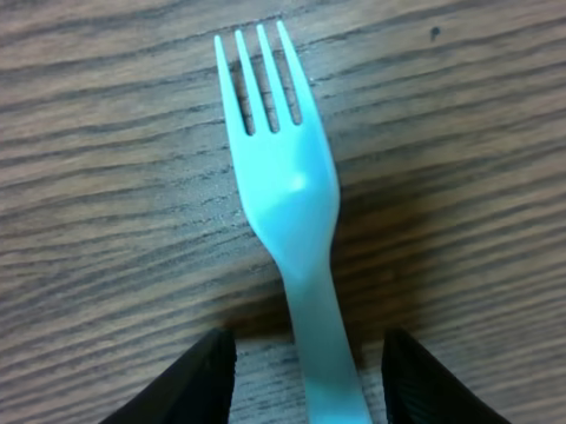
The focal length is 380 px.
tool-frame up/down offset to the fork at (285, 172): up by 3.9 cm
the fork lateral offset from the fingertips: left by 0.4 cm
the fork along-axis offset from the gripper tips: 2.1 cm
